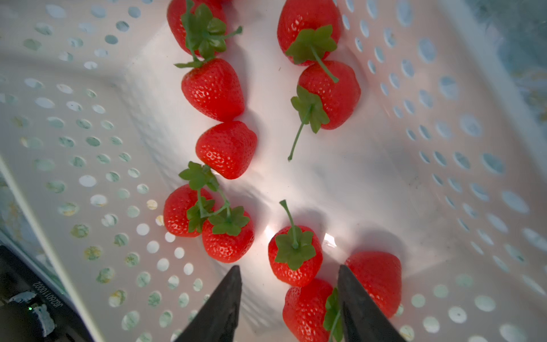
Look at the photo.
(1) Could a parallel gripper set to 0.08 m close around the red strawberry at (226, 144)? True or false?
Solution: True
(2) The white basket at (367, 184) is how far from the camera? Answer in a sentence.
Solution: I'd estimate 0.147 m.
